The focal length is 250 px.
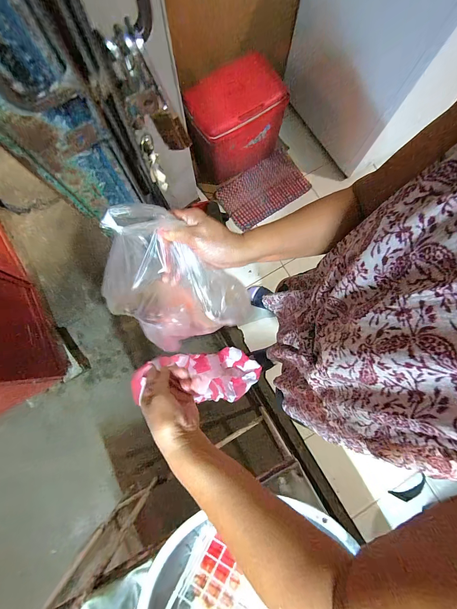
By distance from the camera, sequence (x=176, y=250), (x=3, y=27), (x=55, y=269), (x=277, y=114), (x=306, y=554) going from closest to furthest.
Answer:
(x=3, y=27) → (x=306, y=554) → (x=176, y=250) → (x=277, y=114) → (x=55, y=269)

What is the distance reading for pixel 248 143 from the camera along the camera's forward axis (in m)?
1.250

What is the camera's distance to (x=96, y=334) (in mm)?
1367

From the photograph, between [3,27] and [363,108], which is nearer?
[3,27]

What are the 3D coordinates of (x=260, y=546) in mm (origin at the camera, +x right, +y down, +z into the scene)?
(31, 235, 247)

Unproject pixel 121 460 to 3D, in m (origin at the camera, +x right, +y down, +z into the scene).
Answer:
(-0.508, 0.744, 1.212)

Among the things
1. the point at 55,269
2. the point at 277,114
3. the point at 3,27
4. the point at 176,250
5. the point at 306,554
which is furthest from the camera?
the point at 55,269

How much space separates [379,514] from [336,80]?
1.983 m

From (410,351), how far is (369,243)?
11.7 cm

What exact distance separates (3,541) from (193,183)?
1968mm

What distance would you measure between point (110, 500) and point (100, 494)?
64 millimetres

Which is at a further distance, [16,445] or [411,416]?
[16,445]

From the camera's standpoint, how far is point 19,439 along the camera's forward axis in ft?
4.289

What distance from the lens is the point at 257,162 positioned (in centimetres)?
142.4

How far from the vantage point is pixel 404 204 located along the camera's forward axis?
0.237 metres

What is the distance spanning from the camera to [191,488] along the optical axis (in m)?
0.296

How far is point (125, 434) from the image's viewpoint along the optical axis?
48.85 inches

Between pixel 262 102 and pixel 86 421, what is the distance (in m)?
1.842

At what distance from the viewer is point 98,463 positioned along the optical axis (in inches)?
56.15

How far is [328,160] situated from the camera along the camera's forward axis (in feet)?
4.748

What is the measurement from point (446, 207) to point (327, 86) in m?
1.436

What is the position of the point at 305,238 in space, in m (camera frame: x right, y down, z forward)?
(0.115, -0.099, 0.380)

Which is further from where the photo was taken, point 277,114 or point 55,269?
point 55,269
